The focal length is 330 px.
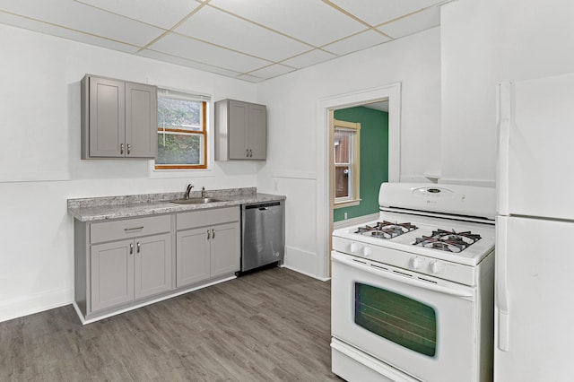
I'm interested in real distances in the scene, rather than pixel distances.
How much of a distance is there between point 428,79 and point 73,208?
3588mm

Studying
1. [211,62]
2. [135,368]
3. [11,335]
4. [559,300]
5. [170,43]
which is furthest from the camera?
[211,62]

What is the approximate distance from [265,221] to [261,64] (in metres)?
1.93

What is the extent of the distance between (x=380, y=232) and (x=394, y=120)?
4.96 ft

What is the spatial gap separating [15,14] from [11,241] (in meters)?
1.95

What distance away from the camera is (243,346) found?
2.52 m

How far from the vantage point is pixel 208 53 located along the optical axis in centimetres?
356

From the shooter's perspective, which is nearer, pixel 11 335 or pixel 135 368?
pixel 135 368

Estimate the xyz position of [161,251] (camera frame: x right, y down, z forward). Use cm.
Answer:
(-125, 61, 328)

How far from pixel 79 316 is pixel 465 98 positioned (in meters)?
3.75

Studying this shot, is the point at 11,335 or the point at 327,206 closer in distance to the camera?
the point at 11,335

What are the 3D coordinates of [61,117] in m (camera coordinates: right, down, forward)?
(-2.20, -0.71, 3.19)

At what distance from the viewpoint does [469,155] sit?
7.98 feet

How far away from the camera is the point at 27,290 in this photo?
306cm

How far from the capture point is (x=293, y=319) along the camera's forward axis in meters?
2.95

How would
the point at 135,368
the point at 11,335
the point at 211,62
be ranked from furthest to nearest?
the point at 211,62 > the point at 11,335 > the point at 135,368

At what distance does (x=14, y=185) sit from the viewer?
2.96m

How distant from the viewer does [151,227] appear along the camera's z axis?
3.19m

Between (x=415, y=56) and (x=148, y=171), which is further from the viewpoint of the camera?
(x=148, y=171)

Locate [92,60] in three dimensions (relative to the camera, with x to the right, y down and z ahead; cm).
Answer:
(-199, -134, 335)

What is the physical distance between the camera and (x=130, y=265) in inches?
120

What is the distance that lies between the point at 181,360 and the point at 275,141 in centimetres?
296

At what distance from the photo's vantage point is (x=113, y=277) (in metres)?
2.96
